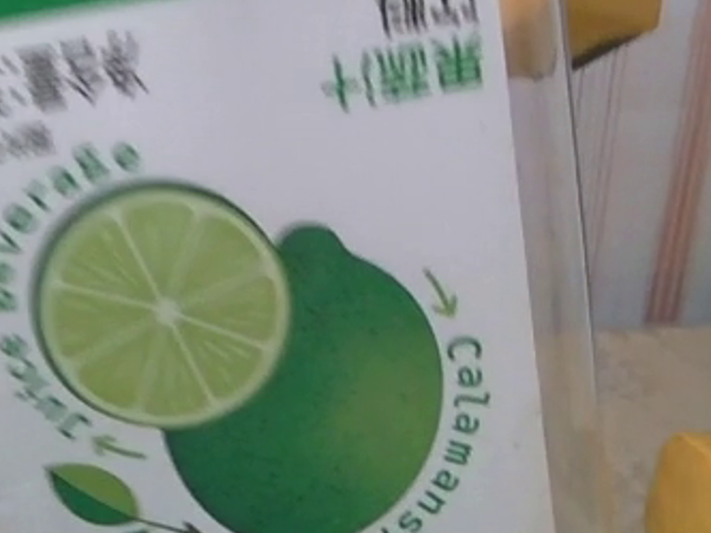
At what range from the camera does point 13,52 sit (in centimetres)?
6.4

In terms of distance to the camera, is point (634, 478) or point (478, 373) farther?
point (634, 478)

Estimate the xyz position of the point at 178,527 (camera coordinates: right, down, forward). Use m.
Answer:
(-0.017, 0.025, 0.082)

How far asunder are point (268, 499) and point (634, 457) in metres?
0.659

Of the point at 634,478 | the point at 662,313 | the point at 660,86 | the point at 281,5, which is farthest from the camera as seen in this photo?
the point at 662,313

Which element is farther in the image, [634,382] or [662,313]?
[662,313]

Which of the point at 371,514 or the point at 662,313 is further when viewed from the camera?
the point at 662,313

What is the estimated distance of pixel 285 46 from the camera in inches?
2.66

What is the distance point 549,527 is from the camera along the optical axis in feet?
0.288

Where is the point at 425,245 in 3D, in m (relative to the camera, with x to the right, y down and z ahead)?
(0.006, -0.002, 0.076)

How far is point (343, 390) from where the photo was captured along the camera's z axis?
0.263 ft

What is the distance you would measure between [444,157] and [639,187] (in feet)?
2.558

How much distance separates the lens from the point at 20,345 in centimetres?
7.3

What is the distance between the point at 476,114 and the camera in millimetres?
73

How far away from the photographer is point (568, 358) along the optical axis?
83mm

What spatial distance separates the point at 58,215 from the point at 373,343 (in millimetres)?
30

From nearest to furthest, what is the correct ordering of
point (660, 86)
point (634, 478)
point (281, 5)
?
1. point (281, 5)
2. point (634, 478)
3. point (660, 86)

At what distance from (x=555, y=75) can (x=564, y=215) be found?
0.013 metres

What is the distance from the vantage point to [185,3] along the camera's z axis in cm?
6.5

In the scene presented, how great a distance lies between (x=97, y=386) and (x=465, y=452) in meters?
0.035

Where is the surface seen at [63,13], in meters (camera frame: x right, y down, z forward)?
(-0.023, -0.020, 0.063)

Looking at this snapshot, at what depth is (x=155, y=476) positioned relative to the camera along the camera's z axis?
0.263ft
